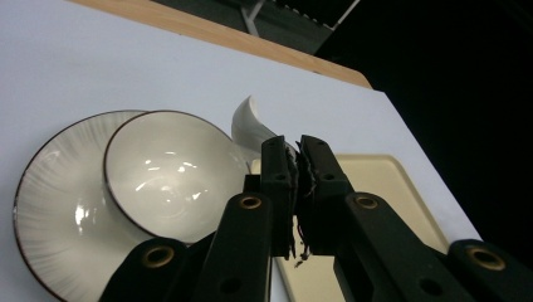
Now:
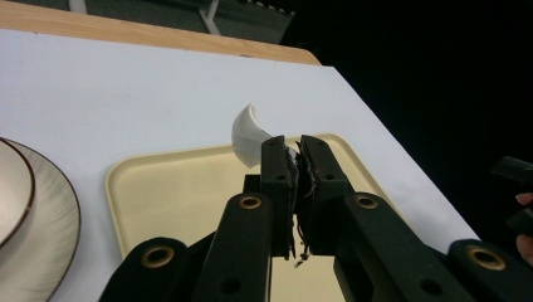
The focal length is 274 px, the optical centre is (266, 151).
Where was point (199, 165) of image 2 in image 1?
hidden
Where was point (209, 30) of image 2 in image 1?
[248, 30]
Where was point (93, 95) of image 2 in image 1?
[224, 95]
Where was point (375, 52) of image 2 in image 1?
[409, 80]
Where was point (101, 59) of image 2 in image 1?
[223, 64]
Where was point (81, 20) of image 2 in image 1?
[198, 24]
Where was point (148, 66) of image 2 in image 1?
[255, 74]
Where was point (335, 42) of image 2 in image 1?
[371, 63]
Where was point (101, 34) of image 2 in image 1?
[214, 38]
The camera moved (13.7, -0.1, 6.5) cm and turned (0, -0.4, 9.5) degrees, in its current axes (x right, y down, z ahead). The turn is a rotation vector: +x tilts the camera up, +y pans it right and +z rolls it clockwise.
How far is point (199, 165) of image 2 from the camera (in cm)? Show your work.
Same point in image 1: hidden, so can't triangulate
Estimated depth ≈ 32.6 cm
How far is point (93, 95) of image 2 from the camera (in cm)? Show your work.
Same point in image 1: (224, 95)
Lens distortion: small
With the camera's turn undone = (224, 95) rotated by (0, 0.4, -9.5) degrees = (217, 103)
Disparity in x = 217 − 93 = 124 px
Pixels from centre = 217 − 266 = -49 px
Depth = (focal length × move right − pixels from centre × move ahead) / disparity = (274 × 13.7 − (-49) × 6.5) / 124 = (3753.8 − (-318.5)) / 124 = 4072.3 / 124 = 32.8 cm
